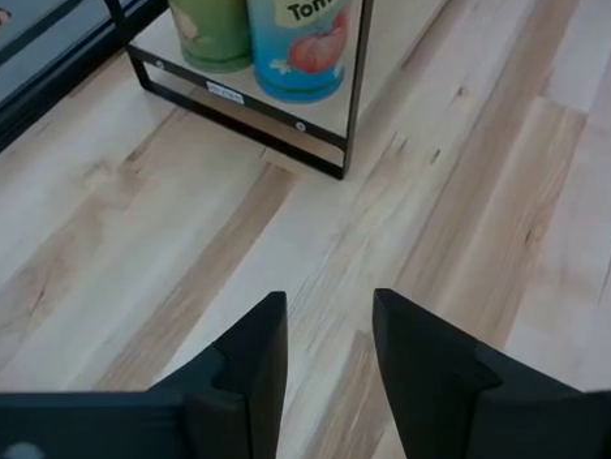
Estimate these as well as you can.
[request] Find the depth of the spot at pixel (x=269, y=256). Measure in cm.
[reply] 29.6
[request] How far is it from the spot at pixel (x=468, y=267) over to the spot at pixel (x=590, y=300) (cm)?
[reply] 8.0
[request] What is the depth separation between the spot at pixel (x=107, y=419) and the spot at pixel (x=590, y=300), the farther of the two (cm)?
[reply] 24.8
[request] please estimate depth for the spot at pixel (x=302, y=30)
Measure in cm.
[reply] 25.4
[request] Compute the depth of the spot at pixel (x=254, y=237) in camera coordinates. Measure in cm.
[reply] 30.3
